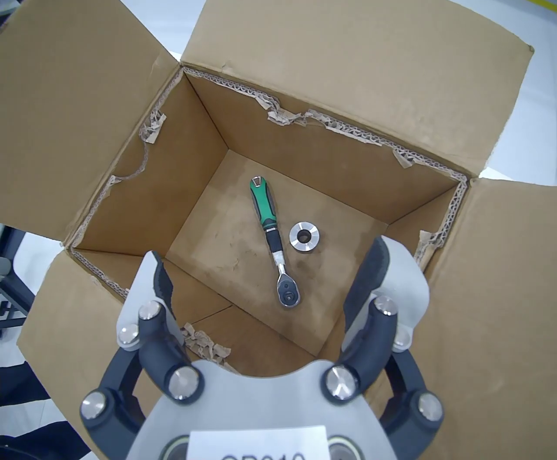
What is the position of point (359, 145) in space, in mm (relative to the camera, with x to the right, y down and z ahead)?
(79, -75, 190)

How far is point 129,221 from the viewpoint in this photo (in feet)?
0.85

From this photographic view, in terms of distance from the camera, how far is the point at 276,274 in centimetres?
32.1

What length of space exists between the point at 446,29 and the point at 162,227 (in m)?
0.39

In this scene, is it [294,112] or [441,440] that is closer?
[441,440]

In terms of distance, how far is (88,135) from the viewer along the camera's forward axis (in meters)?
0.19

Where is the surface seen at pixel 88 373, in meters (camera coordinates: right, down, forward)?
(-0.162, 0.128, 0.176)

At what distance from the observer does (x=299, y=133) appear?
0.725 ft

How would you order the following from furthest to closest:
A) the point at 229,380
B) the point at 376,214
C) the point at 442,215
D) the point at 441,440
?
the point at 376,214 → the point at 442,215 → the point at 441,440 → the point at 229,380

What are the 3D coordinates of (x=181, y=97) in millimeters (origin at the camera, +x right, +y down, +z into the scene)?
(-108, -155, 243)

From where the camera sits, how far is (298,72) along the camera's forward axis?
0.641ft

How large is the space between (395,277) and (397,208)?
0.662 feet

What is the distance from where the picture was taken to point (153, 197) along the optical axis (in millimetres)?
276

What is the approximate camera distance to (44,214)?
186 millimetres

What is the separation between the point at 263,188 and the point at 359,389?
28.5 cm

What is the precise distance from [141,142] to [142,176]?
4.0 centimetres

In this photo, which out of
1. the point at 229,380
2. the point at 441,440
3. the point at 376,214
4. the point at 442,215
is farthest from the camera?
the point at 376,214

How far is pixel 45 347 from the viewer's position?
190 mm

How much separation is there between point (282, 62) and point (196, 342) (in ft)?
0.90

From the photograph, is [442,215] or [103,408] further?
[442,215]

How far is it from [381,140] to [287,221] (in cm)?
18.2

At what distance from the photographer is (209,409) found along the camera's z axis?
5.9 centimetres

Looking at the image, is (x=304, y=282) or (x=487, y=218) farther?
(x=304, y=282)
